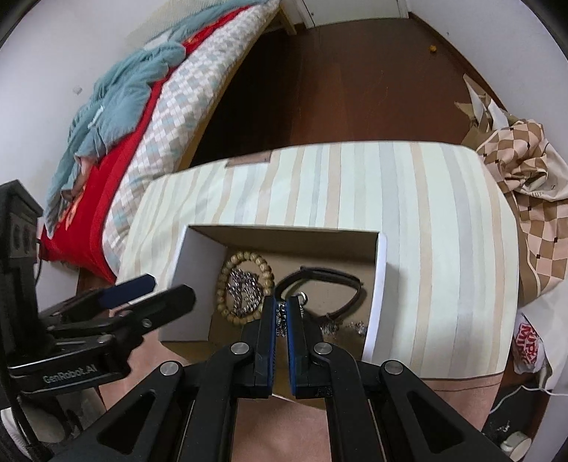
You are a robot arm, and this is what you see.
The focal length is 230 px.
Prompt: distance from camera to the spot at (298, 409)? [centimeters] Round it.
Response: 17 centimeters

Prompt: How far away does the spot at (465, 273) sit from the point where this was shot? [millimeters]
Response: 153 millimeters

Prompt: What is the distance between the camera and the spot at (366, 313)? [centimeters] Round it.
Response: 18 centimeters

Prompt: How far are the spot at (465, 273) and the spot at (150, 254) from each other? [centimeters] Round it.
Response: 41 centimeters

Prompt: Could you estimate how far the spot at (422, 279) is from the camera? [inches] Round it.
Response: 7 inches

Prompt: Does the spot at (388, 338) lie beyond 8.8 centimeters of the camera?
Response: Yes

